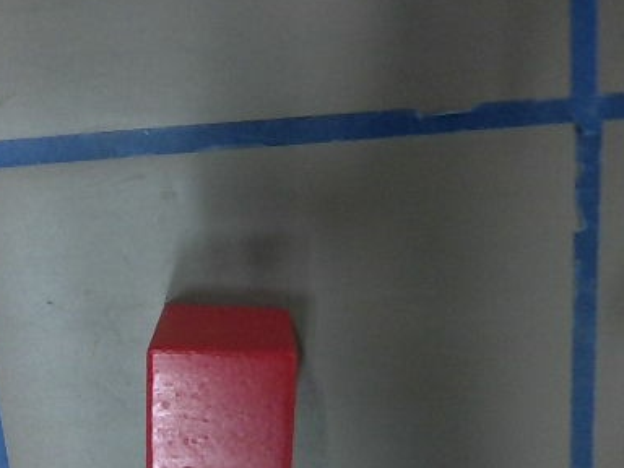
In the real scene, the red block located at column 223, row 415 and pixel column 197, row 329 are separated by 33 mm, point to point.
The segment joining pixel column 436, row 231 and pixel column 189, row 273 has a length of 93 mm.
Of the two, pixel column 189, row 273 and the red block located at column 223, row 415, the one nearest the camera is the red block located at column 223, row 415.
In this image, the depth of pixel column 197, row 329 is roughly 256 mm.
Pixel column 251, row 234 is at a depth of 276 mm.
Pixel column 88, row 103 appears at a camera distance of 261 mm.
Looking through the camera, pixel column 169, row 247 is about 274 mm away.
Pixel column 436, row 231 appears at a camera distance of 282 mm.
